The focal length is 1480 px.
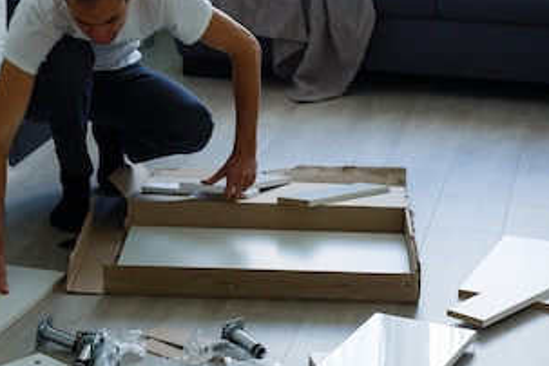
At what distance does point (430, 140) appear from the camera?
4.74 metres

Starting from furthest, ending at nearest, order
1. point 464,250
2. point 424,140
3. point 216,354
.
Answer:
1. point 424,140
2. point 464,250
3. point 216,354

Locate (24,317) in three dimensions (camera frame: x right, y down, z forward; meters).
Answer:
(-0.57, 0.31, 3.36)

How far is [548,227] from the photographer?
13.1 feet

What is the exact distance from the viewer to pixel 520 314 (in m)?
3.43

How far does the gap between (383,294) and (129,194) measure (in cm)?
75

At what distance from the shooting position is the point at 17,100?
11.4 ft

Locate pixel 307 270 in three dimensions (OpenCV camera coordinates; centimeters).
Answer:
(8, 20, 345)

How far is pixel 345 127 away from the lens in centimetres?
487

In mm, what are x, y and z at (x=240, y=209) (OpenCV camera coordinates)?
(-86, 66, 3713)

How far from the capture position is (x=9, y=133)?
3.45 meters

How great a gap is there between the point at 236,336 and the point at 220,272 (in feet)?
0.98

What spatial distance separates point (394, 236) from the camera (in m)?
3.71

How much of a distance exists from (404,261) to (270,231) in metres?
0.37

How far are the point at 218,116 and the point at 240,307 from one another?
1587 millimetres

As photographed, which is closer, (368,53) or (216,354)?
(216,354)

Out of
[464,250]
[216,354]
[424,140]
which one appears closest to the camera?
[216,354]

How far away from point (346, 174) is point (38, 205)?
2.83 feet

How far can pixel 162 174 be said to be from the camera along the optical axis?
13.1ft

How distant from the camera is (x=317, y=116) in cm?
498

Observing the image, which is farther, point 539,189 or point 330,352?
point 539,189

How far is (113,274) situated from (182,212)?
33cm

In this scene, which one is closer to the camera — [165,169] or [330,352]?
[330,352]
